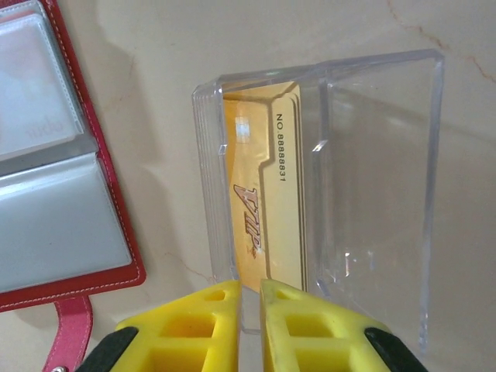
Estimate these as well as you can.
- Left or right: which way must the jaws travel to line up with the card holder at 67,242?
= left
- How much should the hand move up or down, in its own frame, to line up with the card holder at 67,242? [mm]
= 27 down
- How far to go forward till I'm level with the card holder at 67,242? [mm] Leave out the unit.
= 60
